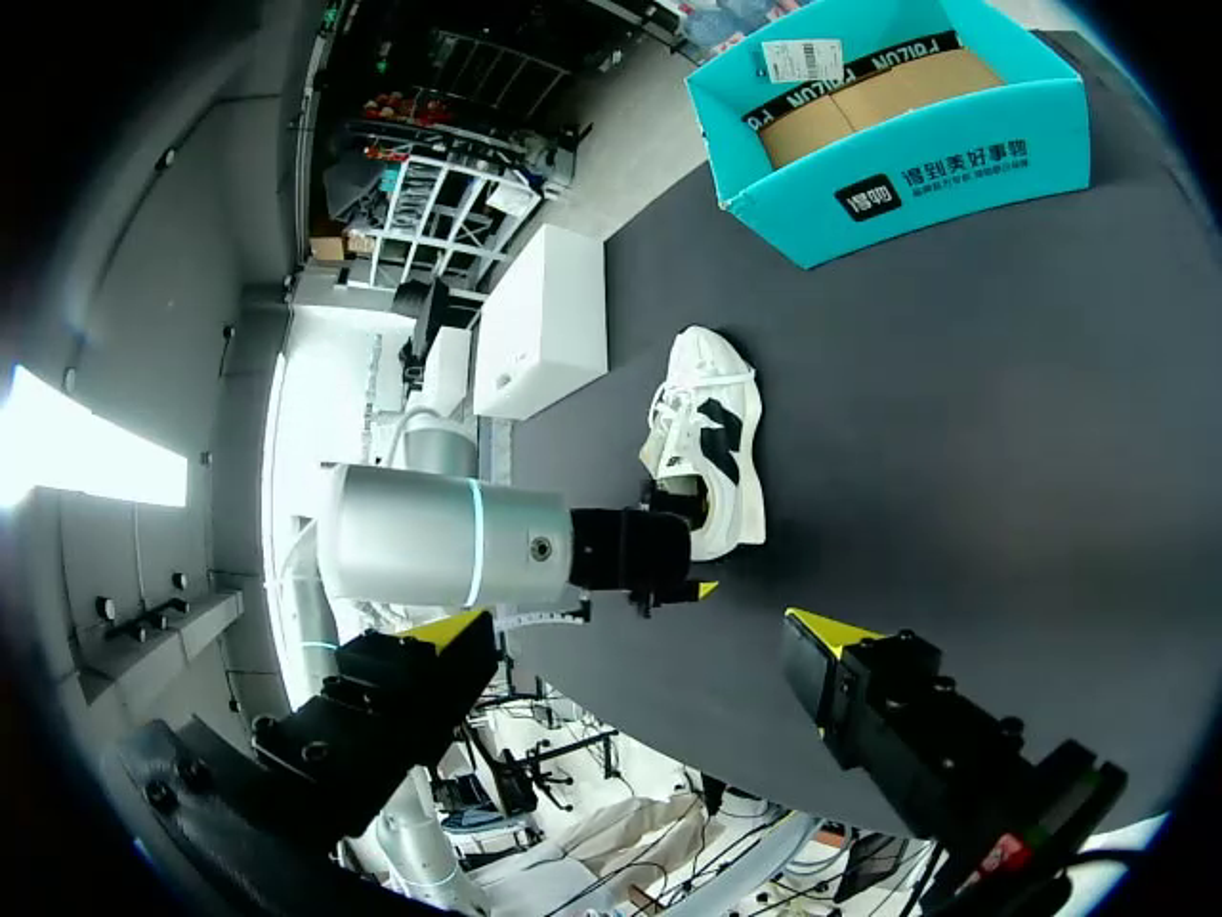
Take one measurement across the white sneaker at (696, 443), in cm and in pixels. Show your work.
Actual size ≈ 12.7 cm
Endpoints: (644, 445), (752, 442)
Size in pixels = √((752 - 644)² + (445 - 442)²) = 108 px
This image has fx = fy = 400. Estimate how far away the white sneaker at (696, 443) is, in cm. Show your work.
Depth = focal length × actual size / size in pixels = 400 × 12.7 / 108 = 47.0 cm
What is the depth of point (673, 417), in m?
0.432
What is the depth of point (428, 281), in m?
4.163
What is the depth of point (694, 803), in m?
1.223
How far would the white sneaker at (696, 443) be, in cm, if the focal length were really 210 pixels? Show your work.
Depth = focal length × actual size / size in pixels = 210 × 12.7 / 108 = 24.7 cm
